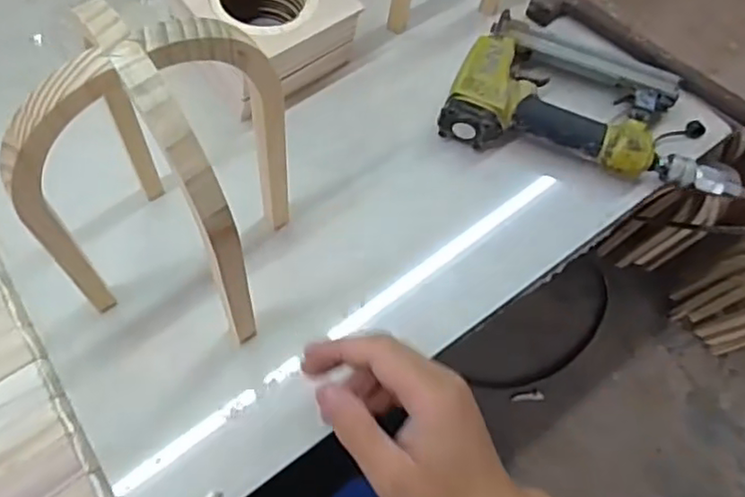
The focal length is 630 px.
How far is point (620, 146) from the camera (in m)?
0.543
